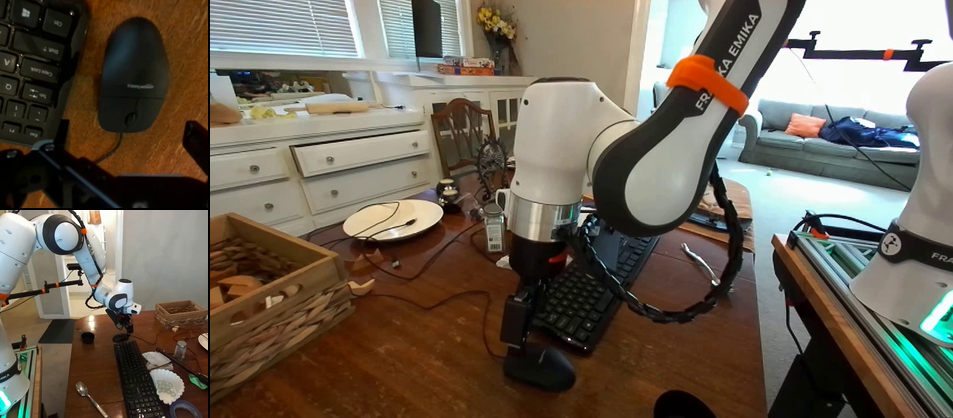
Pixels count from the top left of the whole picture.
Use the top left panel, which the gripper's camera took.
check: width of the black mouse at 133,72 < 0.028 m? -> nope
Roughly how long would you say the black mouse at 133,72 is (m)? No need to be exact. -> 0.10 m
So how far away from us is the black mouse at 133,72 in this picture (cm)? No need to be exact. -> 17 cm
